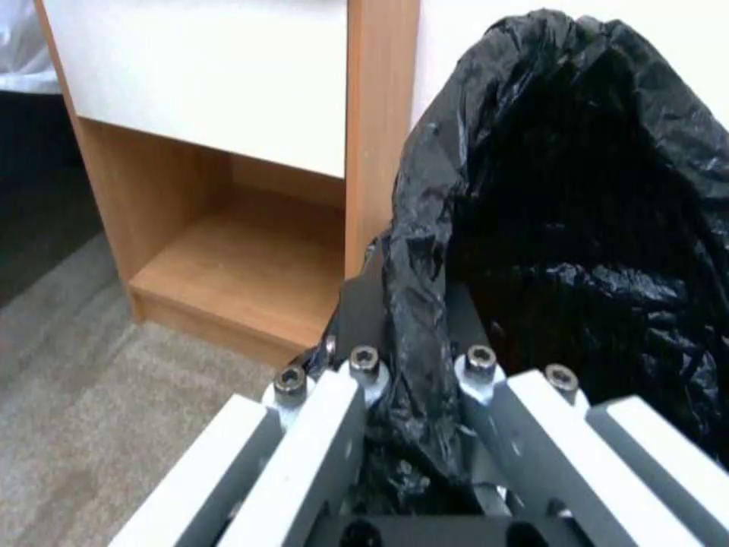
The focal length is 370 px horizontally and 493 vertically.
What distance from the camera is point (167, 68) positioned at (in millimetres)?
392

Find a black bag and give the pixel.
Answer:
(576, 205)

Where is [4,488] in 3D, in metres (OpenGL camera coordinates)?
(-0.436, -0.195, -0.445)

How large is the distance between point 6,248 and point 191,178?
16.06 inches

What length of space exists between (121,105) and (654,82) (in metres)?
0.508

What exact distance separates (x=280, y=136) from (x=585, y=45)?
0.303m

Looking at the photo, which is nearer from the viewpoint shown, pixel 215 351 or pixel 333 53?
pixel 333 53

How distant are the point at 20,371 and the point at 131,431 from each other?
0.703 ft

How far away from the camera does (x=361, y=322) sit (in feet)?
0.365

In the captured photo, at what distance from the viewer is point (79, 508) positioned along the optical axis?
1.422ft

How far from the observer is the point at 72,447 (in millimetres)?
481

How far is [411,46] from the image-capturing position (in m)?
0.574

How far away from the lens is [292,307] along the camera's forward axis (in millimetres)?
575

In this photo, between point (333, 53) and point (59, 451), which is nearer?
point (333, 53)

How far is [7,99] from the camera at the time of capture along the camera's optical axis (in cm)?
48.4

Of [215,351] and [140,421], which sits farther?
[215,351]

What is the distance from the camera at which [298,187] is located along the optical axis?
792 mm

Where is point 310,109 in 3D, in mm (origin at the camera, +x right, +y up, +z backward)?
(-53, 121, -365)
